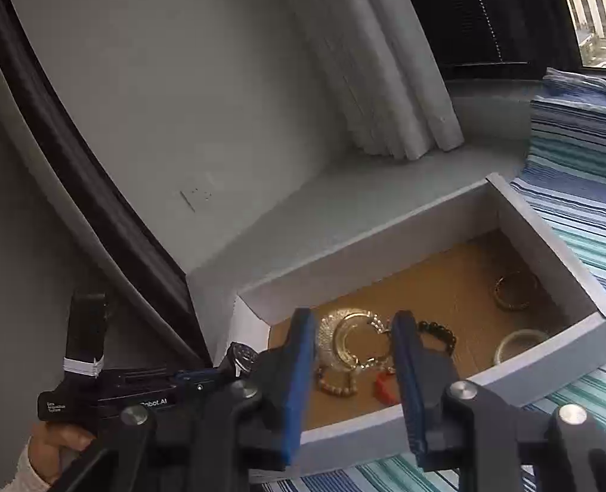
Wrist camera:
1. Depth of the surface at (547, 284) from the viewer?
15.5in
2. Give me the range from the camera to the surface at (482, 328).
17.1in
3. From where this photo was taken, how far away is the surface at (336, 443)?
13.4in
